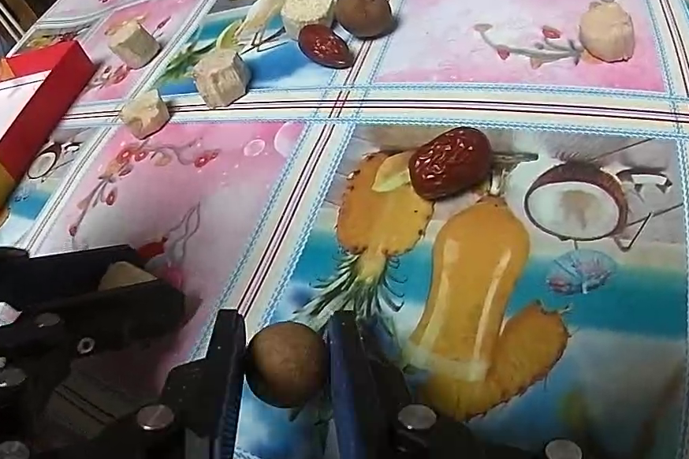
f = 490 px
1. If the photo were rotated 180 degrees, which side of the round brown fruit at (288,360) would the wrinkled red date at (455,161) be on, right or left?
left
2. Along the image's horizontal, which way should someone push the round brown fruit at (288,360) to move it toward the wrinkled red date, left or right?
right
